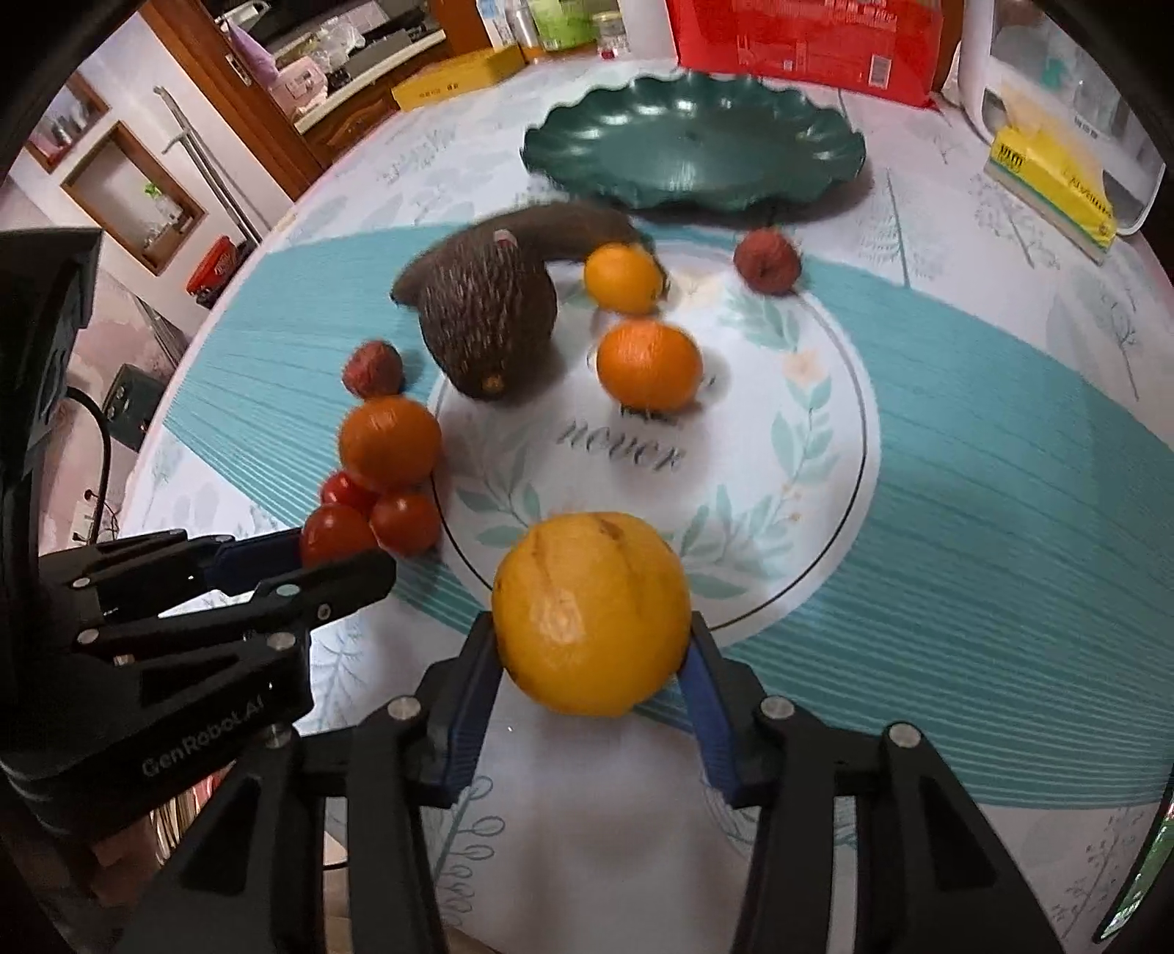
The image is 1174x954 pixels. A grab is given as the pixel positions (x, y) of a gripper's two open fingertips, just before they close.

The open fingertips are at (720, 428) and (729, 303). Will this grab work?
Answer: No

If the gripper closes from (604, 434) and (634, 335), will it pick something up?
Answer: Yes

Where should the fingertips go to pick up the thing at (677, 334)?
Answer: [[564, 388], [740, 413]]

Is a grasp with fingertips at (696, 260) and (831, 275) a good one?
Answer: Yes

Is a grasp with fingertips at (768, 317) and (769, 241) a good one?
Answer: Yes

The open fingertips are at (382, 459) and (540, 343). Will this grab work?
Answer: No

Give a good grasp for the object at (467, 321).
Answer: [[418, 376], [580, 276]]

